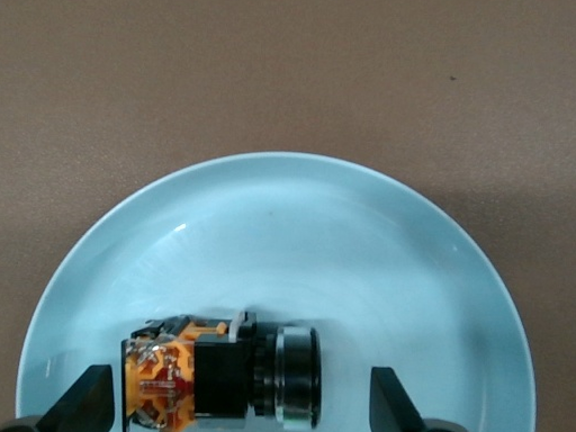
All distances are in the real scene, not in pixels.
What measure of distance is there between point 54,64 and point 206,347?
4.88 inches

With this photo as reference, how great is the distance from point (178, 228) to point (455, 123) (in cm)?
11.6

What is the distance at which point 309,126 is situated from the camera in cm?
17.3

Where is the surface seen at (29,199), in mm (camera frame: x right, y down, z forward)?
(-102, -6, 168)

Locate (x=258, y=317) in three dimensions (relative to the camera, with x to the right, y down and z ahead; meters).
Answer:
(-0.012, 0.040, 0.169)

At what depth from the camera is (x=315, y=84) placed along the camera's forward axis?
0.173 meters

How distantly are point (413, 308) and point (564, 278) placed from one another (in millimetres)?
66

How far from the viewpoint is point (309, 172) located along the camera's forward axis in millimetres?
160

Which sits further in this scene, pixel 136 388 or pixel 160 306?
pixel 160 306

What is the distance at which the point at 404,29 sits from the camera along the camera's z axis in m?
0.175

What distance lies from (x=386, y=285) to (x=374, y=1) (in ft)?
0.364

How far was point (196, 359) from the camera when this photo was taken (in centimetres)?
14.2

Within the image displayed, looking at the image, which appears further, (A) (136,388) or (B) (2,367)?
(B) (2,367)

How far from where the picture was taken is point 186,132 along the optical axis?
171 millimetres

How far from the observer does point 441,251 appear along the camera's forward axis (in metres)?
0.164

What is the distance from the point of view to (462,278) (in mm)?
164

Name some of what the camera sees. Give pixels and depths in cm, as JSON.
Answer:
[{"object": "light blue plate", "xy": [277, 234], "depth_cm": 16.7}, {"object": "orange switch", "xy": [222, 374], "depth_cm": 14.3}]
